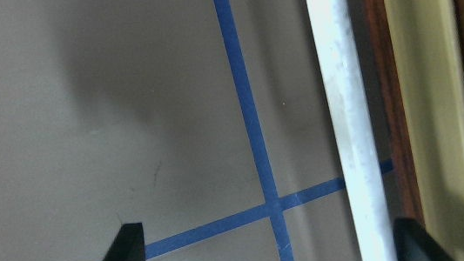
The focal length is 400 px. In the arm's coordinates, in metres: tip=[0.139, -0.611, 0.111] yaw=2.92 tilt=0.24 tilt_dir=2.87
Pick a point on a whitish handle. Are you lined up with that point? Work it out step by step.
Whitish handle: at (347, 118)
Going straight down, the gripper lands at: (210, 149)
Offset right in the image ≈ 0.024 m
Offset up in the image ≈ 0.047 m
Image right, in the arm's axes = (cos(yaw), sin(yaw)) = (cos(2.92), sin(2.92)) = (-0.976, 0.220)
Image up, in the arm's axes = (-sin(yaw), cos(yaw)) = (-0.220, -0.976)
Move = offset right × image right + offset up × image up = 0.024 × (-0.976, 0.220) + 0.047 × (-0.220, -0.976) = (-0.034, -0.041) m
Goal = tip + move = (0.139, -0.611) + (-0.034, -0.041) = (0.105, -0.652) m
Distance to move = √((-0.034)² + (-0.041)²) = 0.053 m
Lined up (within 0.02 m)? 0.053 ≥ 0.02, so no
